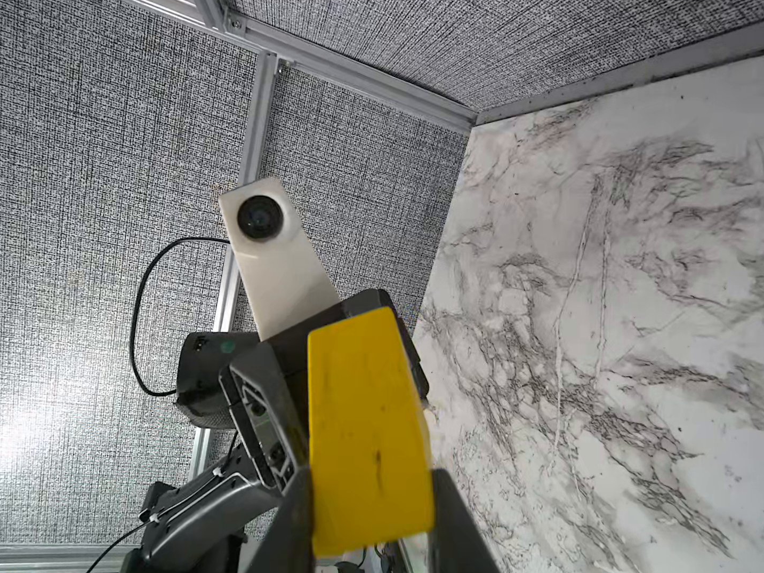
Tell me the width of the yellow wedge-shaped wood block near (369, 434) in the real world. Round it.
0.03 m
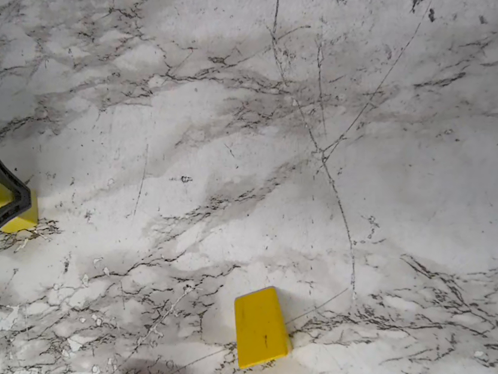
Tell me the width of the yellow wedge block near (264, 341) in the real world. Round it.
0.03 m
